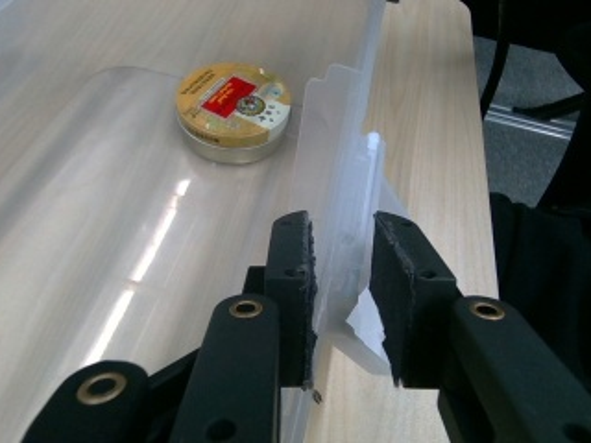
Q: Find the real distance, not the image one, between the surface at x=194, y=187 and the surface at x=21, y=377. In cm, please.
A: Straight line: 12.4 centimetres.
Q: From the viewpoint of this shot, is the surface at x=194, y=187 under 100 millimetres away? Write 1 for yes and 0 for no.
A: 0
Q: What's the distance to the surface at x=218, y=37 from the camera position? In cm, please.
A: 32.4 centimetres, roughly.
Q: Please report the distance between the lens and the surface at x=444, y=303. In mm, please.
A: It's 73 millimetres away.
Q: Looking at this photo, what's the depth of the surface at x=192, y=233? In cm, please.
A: Its depth is about 22.2 centimetres.
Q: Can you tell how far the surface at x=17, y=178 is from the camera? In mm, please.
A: Looks like 230 millimetres.
